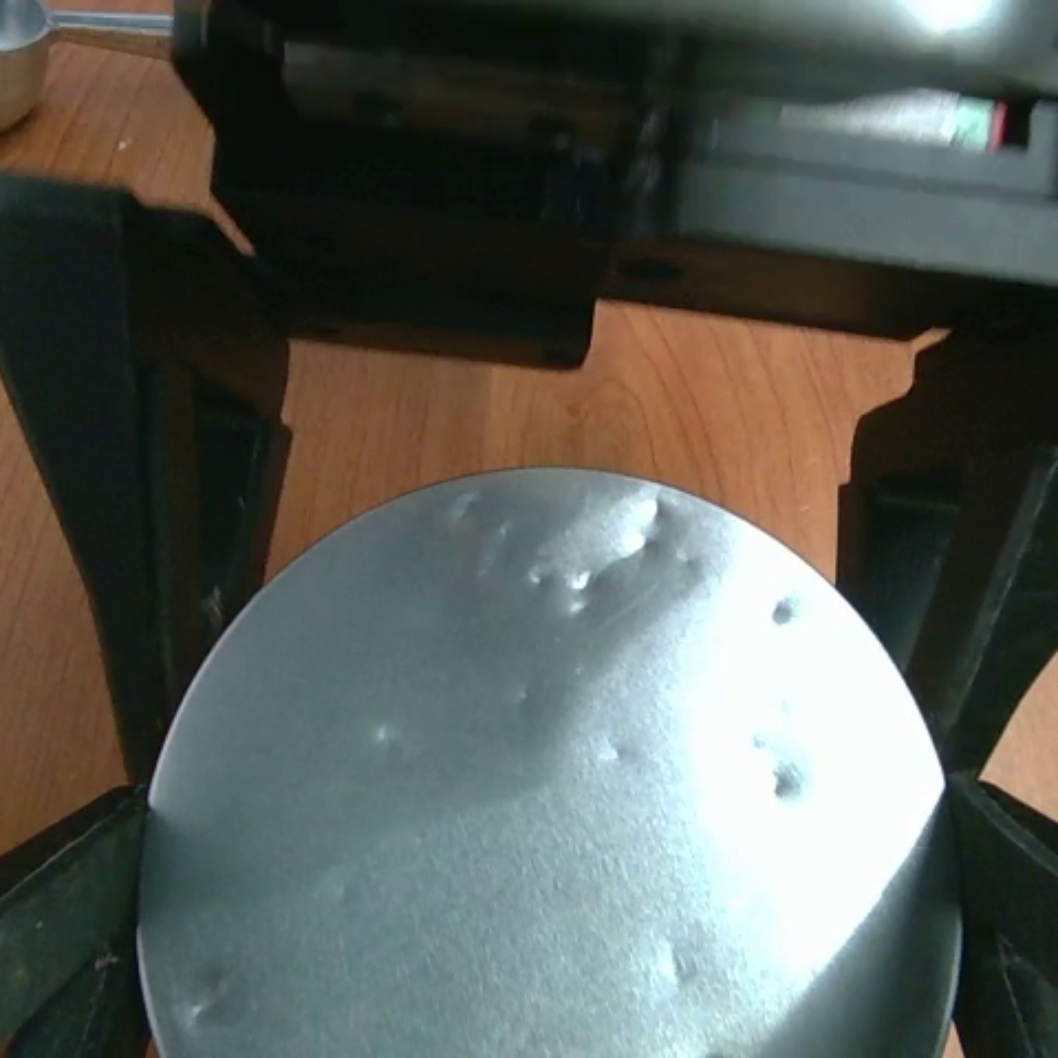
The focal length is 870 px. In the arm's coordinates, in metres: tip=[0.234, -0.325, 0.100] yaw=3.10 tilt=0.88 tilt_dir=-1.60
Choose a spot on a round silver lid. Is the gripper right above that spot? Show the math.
Round silver lid: pixel (545, 770)
Where the gripper would land: (551, 844)
Gap right in the image ≈ 0.000 m
Gap up in the image ≈ 0.006 m
Image right, in the arm's axes = (cos(yaw), sin(yaw)) = (cos(3.10), sin(3.10)) = (-0.999, 0.042)
Image up, in the arm's axes = (-sin(yaw), cos(yaw)) = (-0.042, -0.999)
Move = gap right · image right + gap up · image up = 0.000 · (-0.999, 0.042) + 0.006 · (-0.042, -0.999) = (0.000, -0.006) m
Goal = tip + move = (0.234, -0.325) + (0.000, -0.006) = (0.234, -0.331) m
Distance to move = √(0.000² + (-0.006)²) = 0.006 m
Lined up (within 0.02 m)? 0.006 < 0.02, so yes
